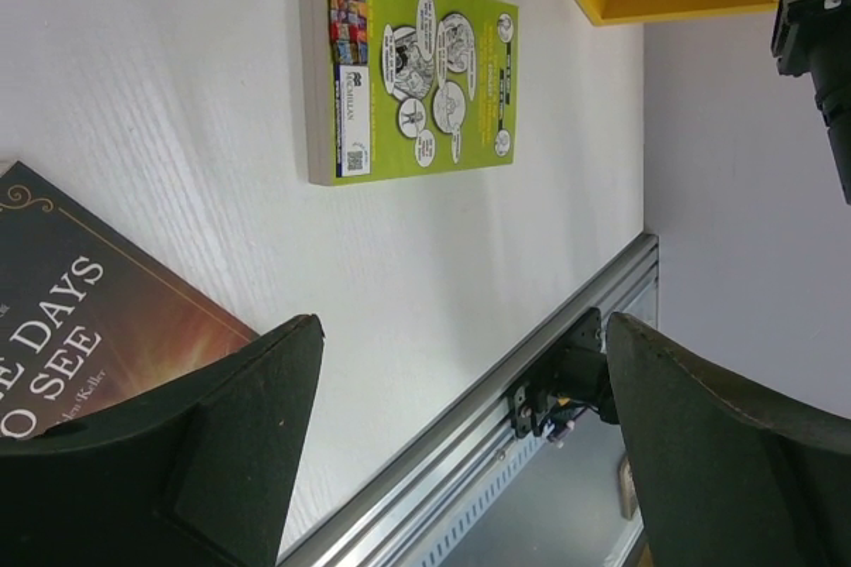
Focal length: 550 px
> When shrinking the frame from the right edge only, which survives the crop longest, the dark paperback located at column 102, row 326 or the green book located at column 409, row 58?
The dark paperback.
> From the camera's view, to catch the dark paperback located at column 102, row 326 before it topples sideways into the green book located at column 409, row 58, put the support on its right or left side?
Right.
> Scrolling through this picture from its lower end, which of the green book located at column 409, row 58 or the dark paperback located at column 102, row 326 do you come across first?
The dark paperback.
